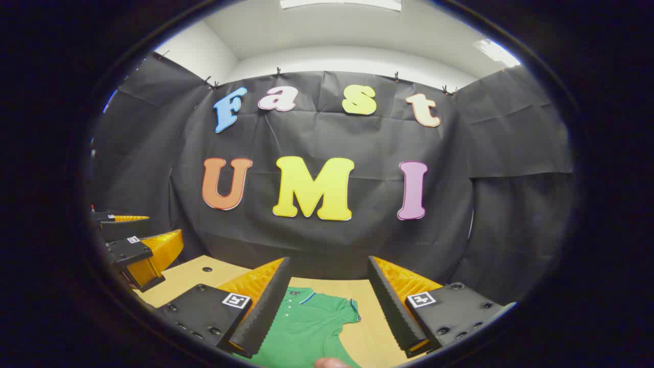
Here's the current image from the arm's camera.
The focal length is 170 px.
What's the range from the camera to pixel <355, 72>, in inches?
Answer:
37 in.
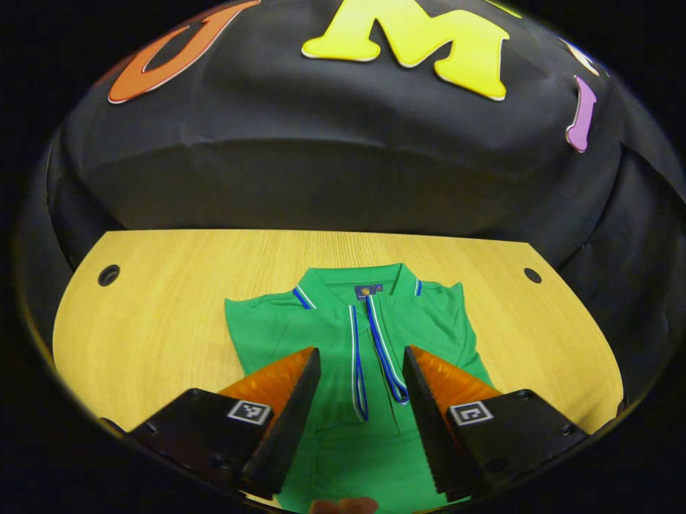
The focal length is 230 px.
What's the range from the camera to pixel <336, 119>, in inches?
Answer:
11 in.
